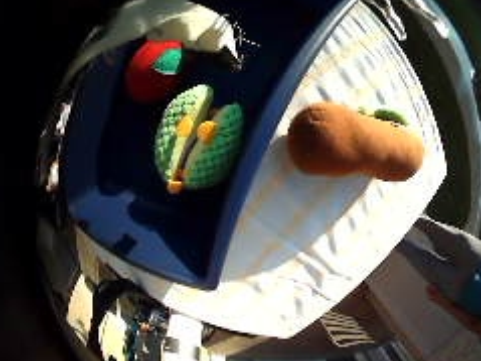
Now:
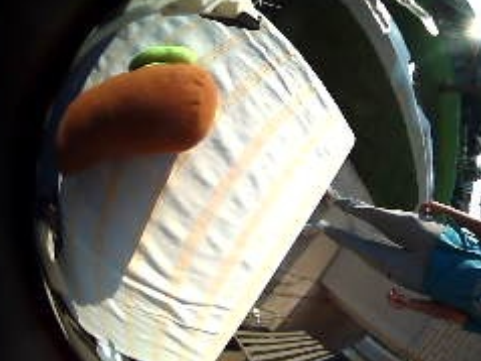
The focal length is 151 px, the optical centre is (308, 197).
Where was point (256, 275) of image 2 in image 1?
[378, 258]
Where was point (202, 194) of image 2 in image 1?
[377, 202]
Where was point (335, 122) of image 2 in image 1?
[440, 160]
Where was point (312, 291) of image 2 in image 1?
[355, 287]
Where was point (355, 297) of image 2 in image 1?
[393, 301]
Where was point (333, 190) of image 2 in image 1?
hidden
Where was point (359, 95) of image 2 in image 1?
hidden
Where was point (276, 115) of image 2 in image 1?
hidden
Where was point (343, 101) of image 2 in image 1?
hidden
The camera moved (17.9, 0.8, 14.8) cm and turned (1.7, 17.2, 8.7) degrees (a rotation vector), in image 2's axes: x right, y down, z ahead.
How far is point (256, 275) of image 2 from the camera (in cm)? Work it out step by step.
Match in image 1: (378, 258)
Lens distortion: too large to triangulate
Depth ≈ 23.6 cm
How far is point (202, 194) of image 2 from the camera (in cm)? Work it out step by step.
Match in image 1: (377, 202)
Lens distortion: too large to triangulate
Depth ≈ 16.2 cm
